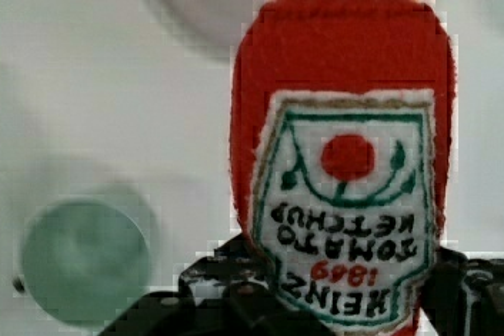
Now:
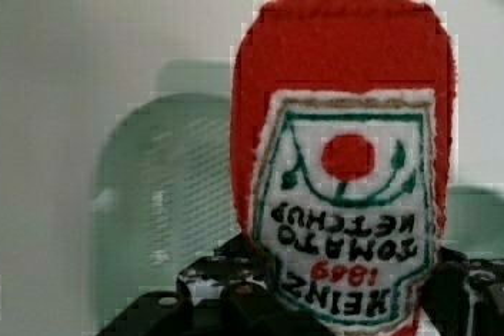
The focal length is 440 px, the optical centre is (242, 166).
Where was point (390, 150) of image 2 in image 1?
moved
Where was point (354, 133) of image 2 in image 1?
moved
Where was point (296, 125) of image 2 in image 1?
moved
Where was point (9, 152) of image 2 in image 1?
hidden
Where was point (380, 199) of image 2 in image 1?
moved
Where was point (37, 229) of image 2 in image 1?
hidden
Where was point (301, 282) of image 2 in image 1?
moved
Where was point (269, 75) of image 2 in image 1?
moved
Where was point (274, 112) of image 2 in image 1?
moved
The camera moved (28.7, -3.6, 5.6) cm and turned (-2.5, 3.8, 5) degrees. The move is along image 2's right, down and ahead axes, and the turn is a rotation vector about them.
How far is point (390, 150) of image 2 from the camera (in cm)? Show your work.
Match in image 1: it moved, so can't triangulate
Depth ≈ 16.9 cm
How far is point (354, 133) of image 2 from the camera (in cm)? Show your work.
Match in image 1: it moved, so can't triangulate
Depth ≈ 16.9 cm
